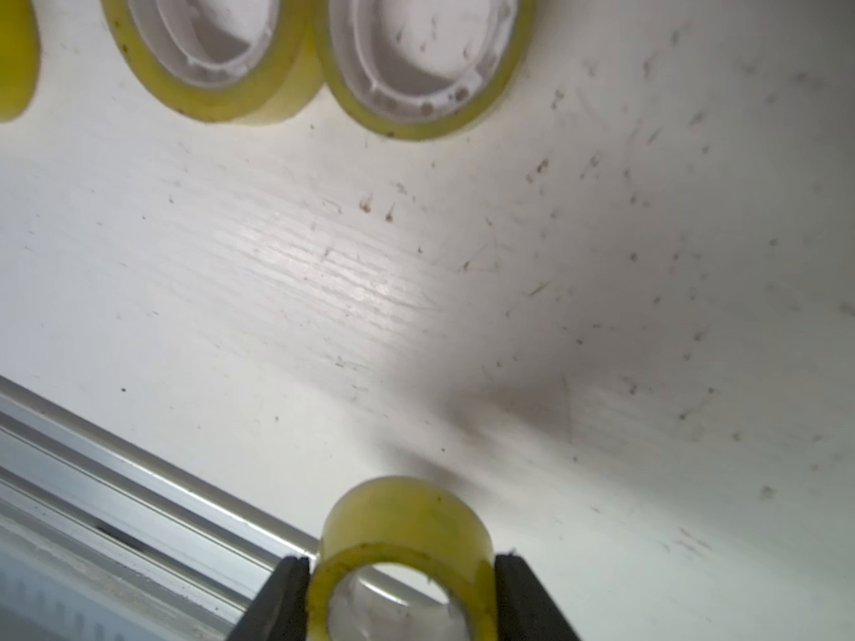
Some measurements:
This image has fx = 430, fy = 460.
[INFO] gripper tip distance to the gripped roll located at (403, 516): 1.8 centimeters
